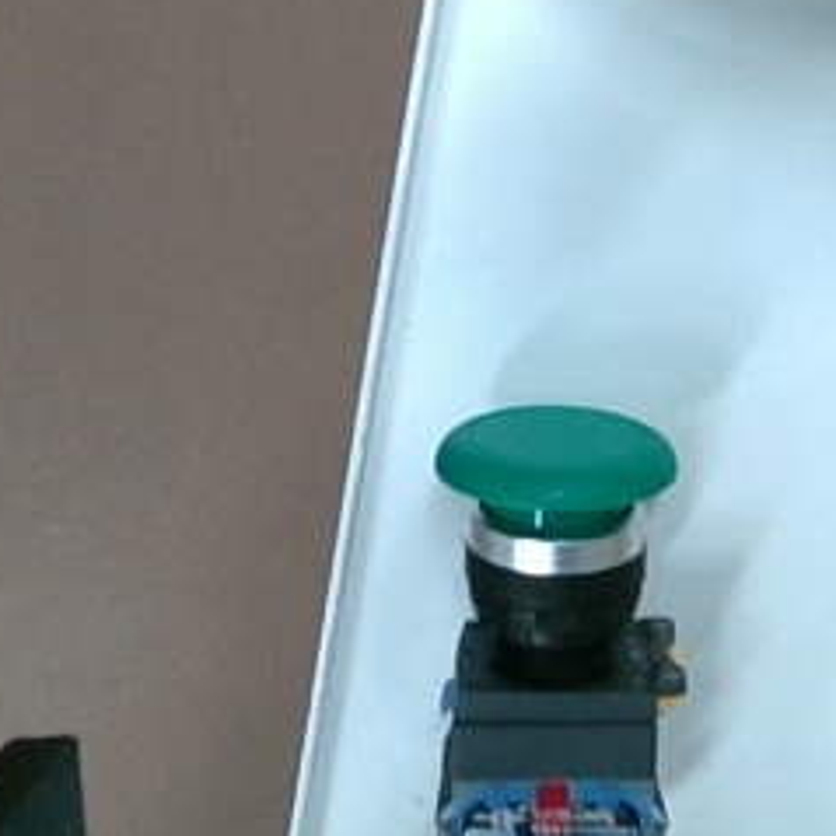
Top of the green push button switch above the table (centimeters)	11.5
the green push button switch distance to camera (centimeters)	21.3
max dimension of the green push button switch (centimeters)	3.8
